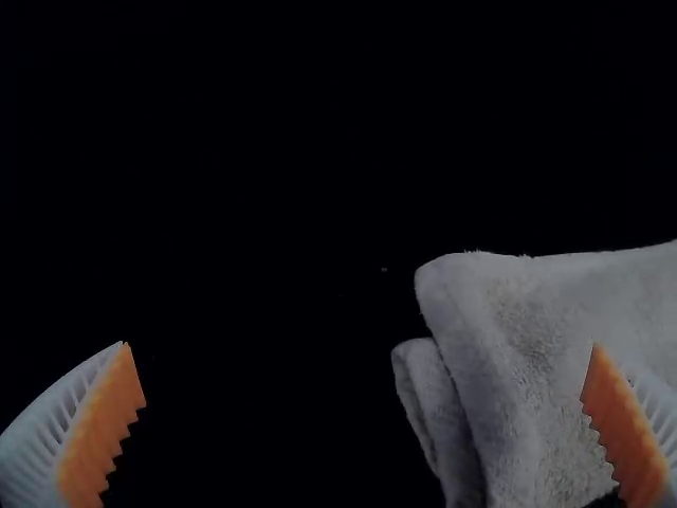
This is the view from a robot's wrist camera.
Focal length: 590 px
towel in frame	yes
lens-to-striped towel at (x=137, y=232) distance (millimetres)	not in view
